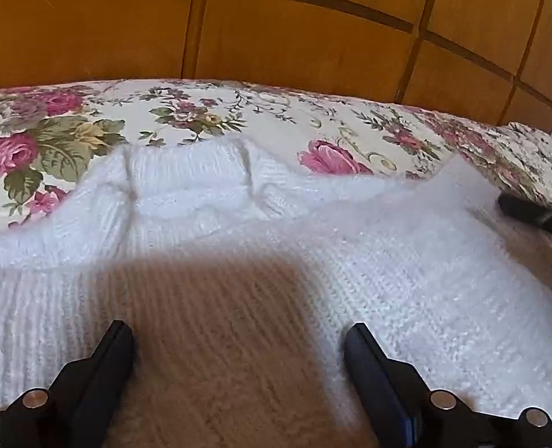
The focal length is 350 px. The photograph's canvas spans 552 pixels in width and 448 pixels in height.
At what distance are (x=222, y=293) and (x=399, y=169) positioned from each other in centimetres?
23.2

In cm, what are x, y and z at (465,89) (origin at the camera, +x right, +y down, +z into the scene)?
(41.5, -29.1, 64.3)

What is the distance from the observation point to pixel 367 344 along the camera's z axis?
104 millimetres

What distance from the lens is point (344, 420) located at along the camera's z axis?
0.326ft

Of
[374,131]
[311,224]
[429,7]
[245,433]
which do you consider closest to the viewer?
[245,433]

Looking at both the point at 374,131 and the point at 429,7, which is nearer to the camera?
the point at 374,131

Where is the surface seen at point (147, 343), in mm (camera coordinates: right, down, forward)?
(-43, 41, 110)

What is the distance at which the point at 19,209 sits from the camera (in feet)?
0.552

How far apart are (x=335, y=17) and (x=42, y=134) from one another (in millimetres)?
436

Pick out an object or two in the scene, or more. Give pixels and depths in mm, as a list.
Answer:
- flowered bedspread [10,145]: 205 mm
- white knitted sweater [240,293]: 135 mm

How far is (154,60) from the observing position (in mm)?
415

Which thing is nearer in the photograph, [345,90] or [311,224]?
[311,224]

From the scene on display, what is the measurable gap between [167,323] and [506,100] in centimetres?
92.9

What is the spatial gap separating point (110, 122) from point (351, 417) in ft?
0.865

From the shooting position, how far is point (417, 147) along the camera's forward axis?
1.193 ft

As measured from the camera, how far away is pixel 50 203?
0.584 feet

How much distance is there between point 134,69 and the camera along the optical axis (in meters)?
0.411

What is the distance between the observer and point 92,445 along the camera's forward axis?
0.065 meters
